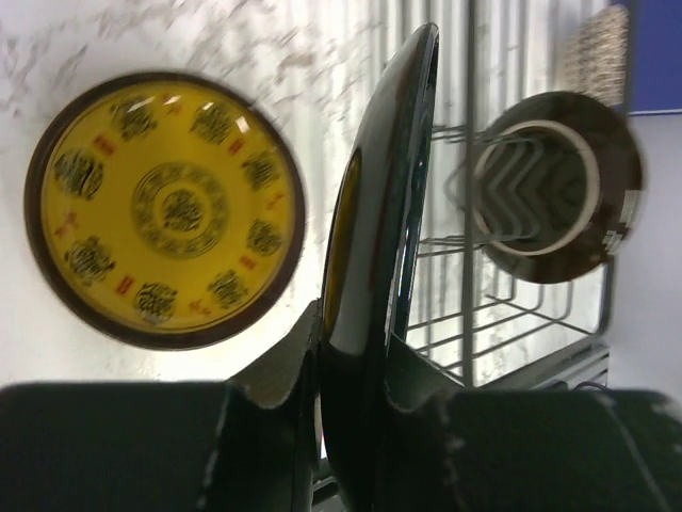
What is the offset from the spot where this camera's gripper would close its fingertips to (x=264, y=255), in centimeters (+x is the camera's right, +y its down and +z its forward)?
(-5.2, -2.0, 12.2)

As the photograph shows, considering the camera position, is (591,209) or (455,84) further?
(455,84)

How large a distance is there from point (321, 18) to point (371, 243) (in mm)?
275

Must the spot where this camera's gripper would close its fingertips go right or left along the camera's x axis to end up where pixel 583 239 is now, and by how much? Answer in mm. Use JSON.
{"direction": "right", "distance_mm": 182}

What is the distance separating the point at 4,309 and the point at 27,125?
0.087 m

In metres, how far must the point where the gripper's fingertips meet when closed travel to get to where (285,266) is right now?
0.132

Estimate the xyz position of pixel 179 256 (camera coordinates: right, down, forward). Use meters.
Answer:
(-0.096, -0.001, 0.239)

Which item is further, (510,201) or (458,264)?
(458,264)

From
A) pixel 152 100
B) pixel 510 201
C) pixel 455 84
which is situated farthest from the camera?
pixel 455 84

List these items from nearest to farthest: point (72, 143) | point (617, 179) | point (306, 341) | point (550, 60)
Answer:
point (306, 341) < point (72, 143) < point (617, 179) < point (550, 60)

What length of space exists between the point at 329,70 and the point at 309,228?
0.116 meters

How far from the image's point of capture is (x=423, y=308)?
39.8 cm

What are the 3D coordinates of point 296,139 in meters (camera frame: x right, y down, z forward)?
(-0.035, -0.082, 0.288)

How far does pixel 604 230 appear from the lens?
1.009 ft

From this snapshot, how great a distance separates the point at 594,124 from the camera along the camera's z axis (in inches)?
11.95

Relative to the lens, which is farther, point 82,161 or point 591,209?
point 591,209

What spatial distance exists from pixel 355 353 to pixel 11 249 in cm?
19.7

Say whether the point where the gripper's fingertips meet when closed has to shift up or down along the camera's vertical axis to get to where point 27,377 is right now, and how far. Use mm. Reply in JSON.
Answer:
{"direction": "down", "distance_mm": 39}

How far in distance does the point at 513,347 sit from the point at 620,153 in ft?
0.967

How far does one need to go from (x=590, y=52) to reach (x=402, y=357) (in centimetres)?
58.8

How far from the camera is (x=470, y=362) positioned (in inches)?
18.03

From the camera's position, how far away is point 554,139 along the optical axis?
1.043 ft

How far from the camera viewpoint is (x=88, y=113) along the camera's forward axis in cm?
19.7

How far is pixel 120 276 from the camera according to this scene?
0.718 feet

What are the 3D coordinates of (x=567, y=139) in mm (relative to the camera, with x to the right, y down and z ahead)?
(166, -89, 311)

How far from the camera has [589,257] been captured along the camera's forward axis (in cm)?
31.7

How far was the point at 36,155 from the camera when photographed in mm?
183
